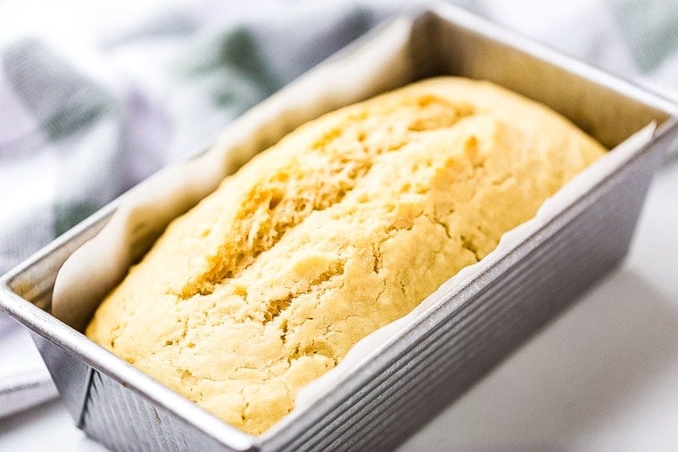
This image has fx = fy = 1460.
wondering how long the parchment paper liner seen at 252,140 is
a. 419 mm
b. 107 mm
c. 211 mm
c. 211 mm

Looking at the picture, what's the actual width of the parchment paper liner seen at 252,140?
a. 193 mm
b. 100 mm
b. 100 mm

